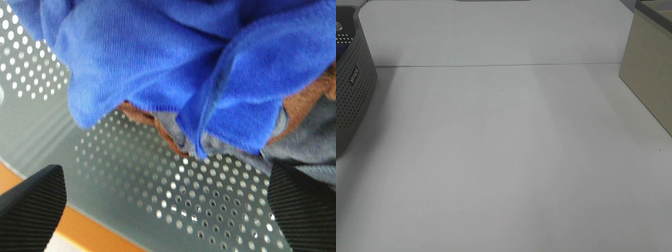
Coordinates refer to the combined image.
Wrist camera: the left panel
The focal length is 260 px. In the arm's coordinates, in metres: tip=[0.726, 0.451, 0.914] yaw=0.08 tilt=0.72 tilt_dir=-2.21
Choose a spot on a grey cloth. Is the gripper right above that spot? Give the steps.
Grey cloth: at (310, 147)
Going straight down, the gripper lands at: (196, 134)
Gap right in the picture ≈ 0.068 m
Gap up in the picture ≈ -0.054 m
Picture right, in the arm's axes = (cos(yaw), sin(yaw)) = (cos(0.08), sin(0.08)) = (0.997, 0.080)
Picture up, in the arm's axes = (-sin(yaw), cos(yaw)) = (-0.080, 0.997)
Move = gap right * picture right + gap up * picture up = 0.068 * (0.997, 0.080) + (-0.054) * (-0.080, 0.997) = (0.072, -0.048) m
Target = tip + move = (0.726, 0.451) + (0.072, -0.048) = (0.798, 0.403) m
Distance to move = sqrt(0.072^2 + (-0.048)^2) = 0.087 m
Lined up (within 0.02 m)? 0.087 >= 0.02, so no
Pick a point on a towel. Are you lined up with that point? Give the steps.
Towel: at (173, 63)
Going straight down, the gripper lands at: (196, 134)
Gap right in the picture ≈ -0.033 m
Gap up in the picture ≈ 0.012 m
Picture right, in the arm's axes = (cos(yaw), sin(yaw)) = (cos(0.08), sin(0.08)) = (0.997, 0.080)
Picture up, in the arm's axes = (-sin(yaw), cos(yaw)) = (-0.080, 0.997)
Move = gap right * picture right + gap up * picture up = -0.033 * (0.997, 0.080) + 0.012 * (-0.080, 0.997) = (-0.034, 0.009) m
Target = tip + move = (0.726, 0.451) + (-0.034, 0.009) = (0.692, 0.460) m
Distance to move = sqrt((-0.034)^2 + 0.009^2) = 0.035 m
Lined up (within 0.02 m)? 0.035 >= 0.02, so no
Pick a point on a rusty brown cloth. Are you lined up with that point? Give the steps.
Rusty brown cloth: at (310, 100)
Going straight down, the gripper lands at: (196, 134)
Gap right in the picture ≈ 0.051 m
Gap up in the picture ≈ -0.018 m (measured parallel to the ground, though from here the point appears above the landing spot)
Picture right, in the arm's axes = (cos(yaw), sin(yaw)) = (cos(0.08), sin(0.08)) = (0.997, 0.080)
Picture up, in the arm's axes = (-sin(yaw), cos(yaw)) = (-0.080, 0.997)
Move = gap right * picture right + gap up * picture up = 0.051 * (0.997, 0.080) + (-0.018) * (-0.080, 0.997) = (0.052, -0.014) m
Target = tip + move = (0.726, 0.451) + (0.052, -0.014) = (0.778, 0.437) m
Distance to move = sqrt(0.052^2 + (-0.014)^2) = 0.054 m
Lined up (within 0.02 m)? 0.054 >= 0.02, so no
